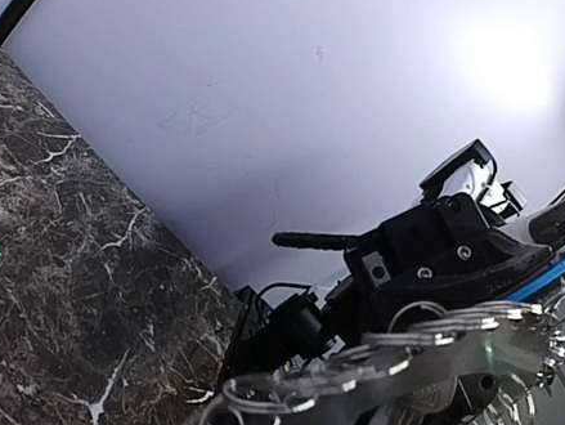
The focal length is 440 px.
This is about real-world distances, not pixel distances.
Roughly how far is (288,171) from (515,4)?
0.534 m

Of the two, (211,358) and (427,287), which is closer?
(427,287)

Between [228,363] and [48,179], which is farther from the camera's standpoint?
[228,363]

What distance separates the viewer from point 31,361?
0.321 m

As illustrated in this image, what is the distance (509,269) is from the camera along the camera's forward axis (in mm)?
122

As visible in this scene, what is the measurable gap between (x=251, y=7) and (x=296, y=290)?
525mm

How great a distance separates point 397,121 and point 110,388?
61.4 centimetres

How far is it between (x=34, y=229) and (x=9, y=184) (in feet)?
0.229

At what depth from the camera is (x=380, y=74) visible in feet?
2.395

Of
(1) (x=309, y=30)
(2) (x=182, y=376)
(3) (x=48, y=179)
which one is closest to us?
(2) (x=182, y=376)

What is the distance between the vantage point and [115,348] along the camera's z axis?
422 mm

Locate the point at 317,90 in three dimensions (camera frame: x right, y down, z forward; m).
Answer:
(0.061, -0.210, 0.744)

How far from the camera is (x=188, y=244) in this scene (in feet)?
2.690

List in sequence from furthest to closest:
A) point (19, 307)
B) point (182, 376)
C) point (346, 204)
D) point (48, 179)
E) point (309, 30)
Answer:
point (346, 204) → point (309, 30) → point (48, 179) → point (182, 376) → point (19, 307)

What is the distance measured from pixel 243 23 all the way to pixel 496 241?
0.665 metres

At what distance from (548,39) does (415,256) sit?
74.7 centimetres

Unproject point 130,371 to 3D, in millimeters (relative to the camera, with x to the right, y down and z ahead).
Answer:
(-156, 164, 417)

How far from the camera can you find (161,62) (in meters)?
0.746

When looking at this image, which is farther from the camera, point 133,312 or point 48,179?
point 48,179

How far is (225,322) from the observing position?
0.663 metres

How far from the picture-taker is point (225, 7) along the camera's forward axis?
2.354 feet

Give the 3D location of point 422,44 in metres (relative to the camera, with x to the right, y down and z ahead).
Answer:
(0.247, -0.294, 0.713)

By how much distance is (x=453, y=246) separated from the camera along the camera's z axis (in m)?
0.183
